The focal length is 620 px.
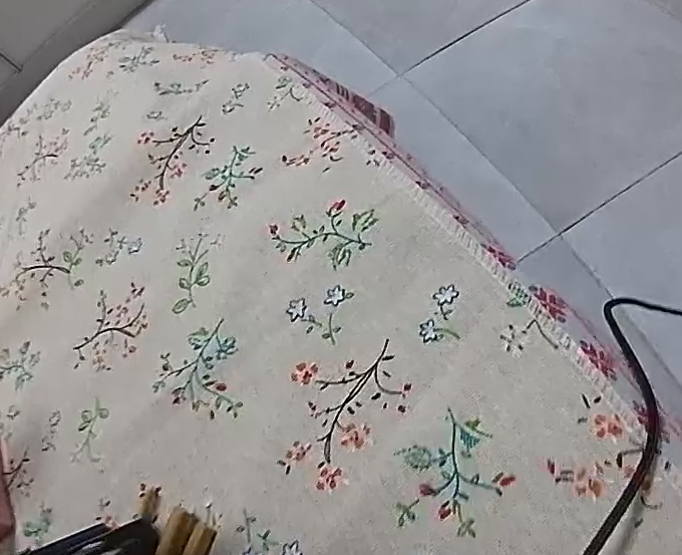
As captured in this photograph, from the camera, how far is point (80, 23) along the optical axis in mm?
1108

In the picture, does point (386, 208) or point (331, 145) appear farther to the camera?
point (331, 145)

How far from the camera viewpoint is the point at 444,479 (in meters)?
0.200

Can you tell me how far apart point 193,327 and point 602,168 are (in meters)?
0.424

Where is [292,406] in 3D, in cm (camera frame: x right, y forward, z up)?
(-1.9, 24.2, -5.1)

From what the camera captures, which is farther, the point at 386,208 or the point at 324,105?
the point at 324,105

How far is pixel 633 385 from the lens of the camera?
197 mm

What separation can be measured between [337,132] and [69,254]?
18.0 cm

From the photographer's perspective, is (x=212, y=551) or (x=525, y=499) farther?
(x=212, y=551)

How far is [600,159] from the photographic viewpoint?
1.793 feet

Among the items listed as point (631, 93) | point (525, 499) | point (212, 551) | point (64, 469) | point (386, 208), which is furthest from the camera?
point (631, 93)

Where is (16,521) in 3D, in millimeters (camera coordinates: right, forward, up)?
(-181, 288, -126)

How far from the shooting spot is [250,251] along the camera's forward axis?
0.290 metres

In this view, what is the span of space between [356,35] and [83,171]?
517mm

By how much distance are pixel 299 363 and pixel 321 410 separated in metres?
0.024

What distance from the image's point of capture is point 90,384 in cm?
30.3

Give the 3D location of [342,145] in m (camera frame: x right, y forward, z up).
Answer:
(0.001, 0.295, 0.064)

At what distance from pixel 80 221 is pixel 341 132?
0.172m

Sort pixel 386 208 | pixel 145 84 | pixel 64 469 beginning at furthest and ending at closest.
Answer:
pixel 145 84 → pixel 64 469 → pixel 386 208

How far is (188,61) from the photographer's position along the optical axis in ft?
1.430

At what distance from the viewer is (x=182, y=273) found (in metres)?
0.310

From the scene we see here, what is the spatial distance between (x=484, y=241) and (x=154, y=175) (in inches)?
8.17

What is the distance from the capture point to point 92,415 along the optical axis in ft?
0.957
